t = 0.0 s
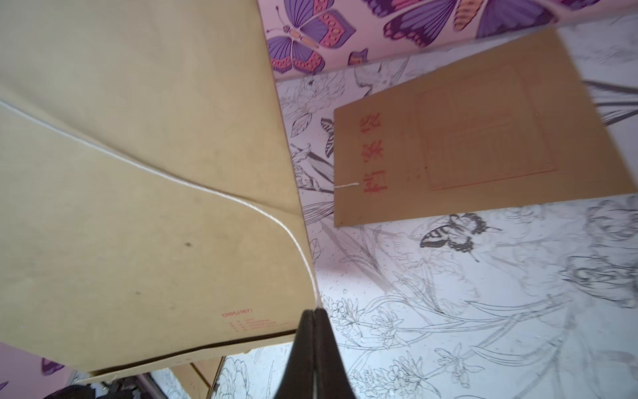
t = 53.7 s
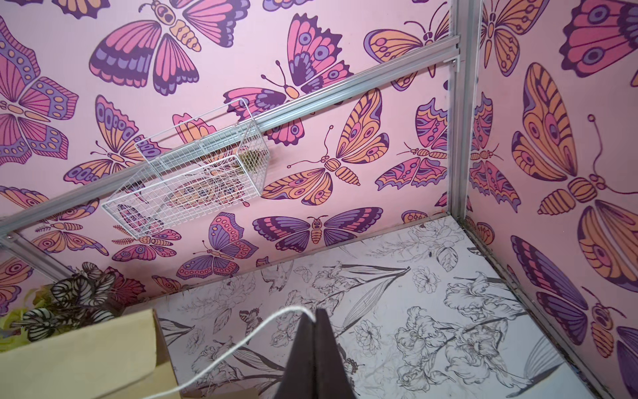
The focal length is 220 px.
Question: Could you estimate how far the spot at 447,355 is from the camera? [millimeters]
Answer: 405

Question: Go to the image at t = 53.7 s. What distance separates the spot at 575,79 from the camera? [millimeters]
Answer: 273

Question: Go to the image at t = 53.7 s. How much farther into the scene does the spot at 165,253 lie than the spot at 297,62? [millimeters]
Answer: 253

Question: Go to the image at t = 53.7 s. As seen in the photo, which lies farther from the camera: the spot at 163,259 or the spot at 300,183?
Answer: spot at 163,259

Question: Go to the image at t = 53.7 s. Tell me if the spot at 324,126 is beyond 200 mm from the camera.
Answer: Yes.

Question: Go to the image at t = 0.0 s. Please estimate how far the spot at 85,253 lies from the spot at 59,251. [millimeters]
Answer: 14

